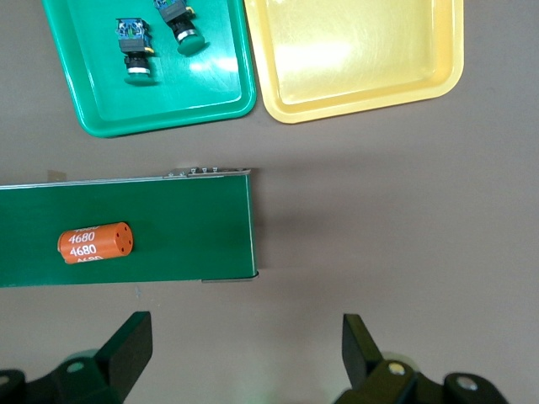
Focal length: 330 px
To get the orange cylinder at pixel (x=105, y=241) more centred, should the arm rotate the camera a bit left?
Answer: yes
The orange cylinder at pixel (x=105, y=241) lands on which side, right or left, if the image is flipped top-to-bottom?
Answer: left
